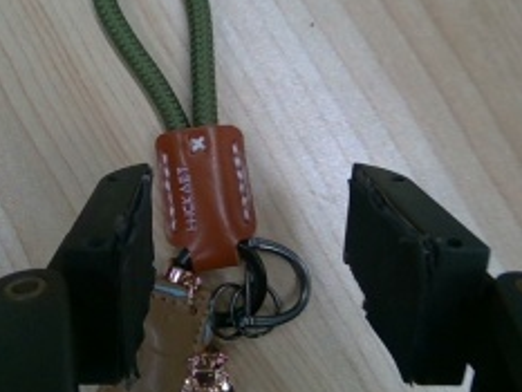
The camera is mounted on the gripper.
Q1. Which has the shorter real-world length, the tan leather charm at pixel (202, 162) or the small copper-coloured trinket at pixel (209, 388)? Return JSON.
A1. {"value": "small copper-coloured trinket"}

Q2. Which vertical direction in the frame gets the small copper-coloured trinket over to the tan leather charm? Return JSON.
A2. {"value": "up"}

